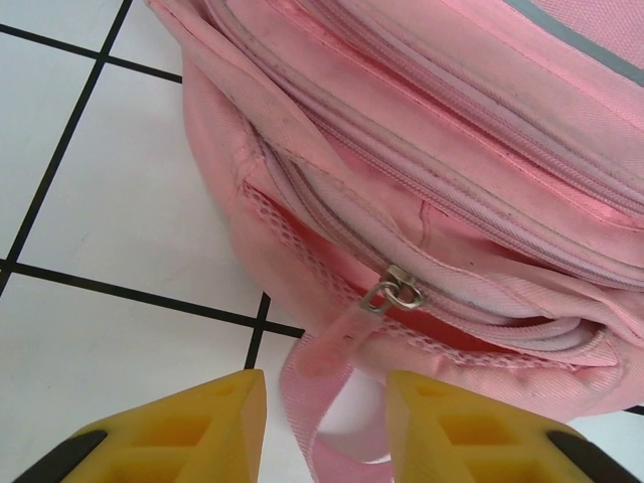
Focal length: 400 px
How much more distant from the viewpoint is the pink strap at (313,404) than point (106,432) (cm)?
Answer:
about 8.9 centimetres
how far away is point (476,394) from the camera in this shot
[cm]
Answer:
about 7.7 centimetres
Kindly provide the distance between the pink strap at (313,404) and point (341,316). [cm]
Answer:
about 4.5 centimetres
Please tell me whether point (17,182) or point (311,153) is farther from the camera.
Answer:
point (17,182)
